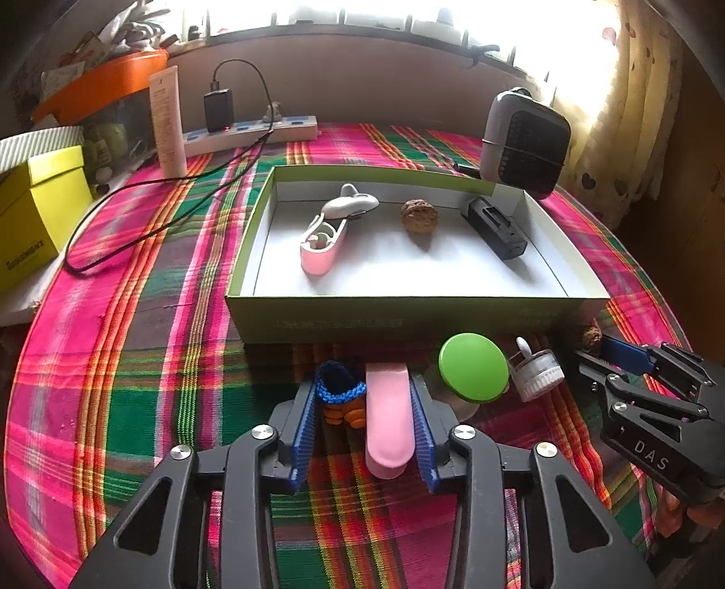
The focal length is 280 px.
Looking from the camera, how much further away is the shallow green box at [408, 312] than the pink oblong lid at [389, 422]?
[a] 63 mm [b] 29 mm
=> [b]
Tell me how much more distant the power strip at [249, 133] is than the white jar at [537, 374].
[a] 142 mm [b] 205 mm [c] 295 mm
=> [b]
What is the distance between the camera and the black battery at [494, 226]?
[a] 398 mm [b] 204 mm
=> [b]
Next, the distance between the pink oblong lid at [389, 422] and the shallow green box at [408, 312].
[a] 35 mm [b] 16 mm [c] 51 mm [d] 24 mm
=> [c]
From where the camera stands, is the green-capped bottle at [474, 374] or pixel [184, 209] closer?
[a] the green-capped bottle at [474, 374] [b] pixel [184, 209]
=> [a]
